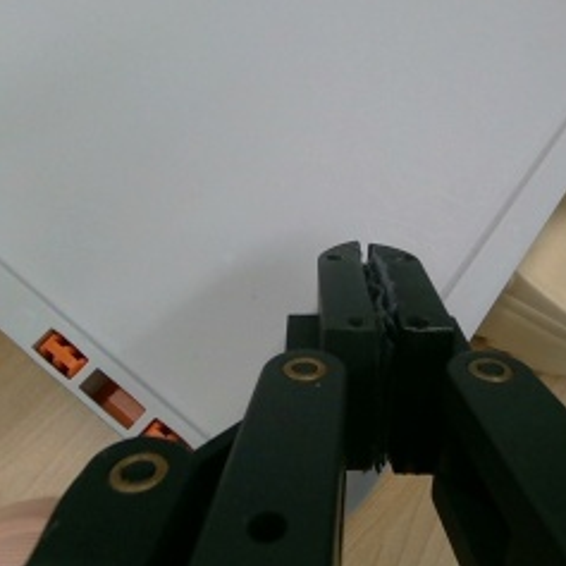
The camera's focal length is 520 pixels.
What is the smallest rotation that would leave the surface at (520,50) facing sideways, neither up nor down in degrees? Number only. 89
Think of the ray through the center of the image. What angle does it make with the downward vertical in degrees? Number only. 22
